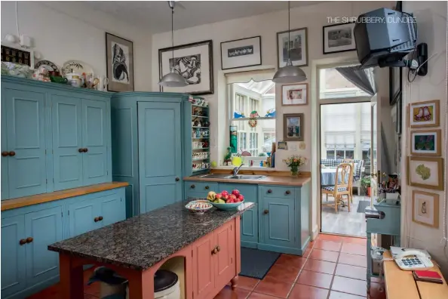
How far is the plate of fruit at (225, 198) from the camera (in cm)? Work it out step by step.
Edges: (206, 199), (244, 197)
Actual span across the line of sight: about 32.9 cm
Span in the image = sqrt((244 - 206)^2 + (199 - 197)^2) = 38 px
Focal length: about 300 px
Depth = focal length * actual span / span in the image = 300 * 32.9 / 38 = 259.7 cm
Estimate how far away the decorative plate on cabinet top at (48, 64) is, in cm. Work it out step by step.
Edges: (34, 66), (59, 69)
Actual span across the line of sight: about 29.7 cm
Span in the image = sqrt((59 - 34)^2 + (69 - 66)^2) = 25 px
Depth = focal length * actual span / span in the image = 300 * 29.7 / 25 = 356.4 cm
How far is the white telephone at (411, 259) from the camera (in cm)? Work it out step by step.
Edges: (394, 261), (430, 257)
Actual span across the line of sight: about 24.8 cm
Span in the image = sqrt((430 - 394)^2 + (261 - 257)^2) = 36 px
Depth = focal length * actual span / span in the image = 300 * 24.8 / 36 = 206.7 cm
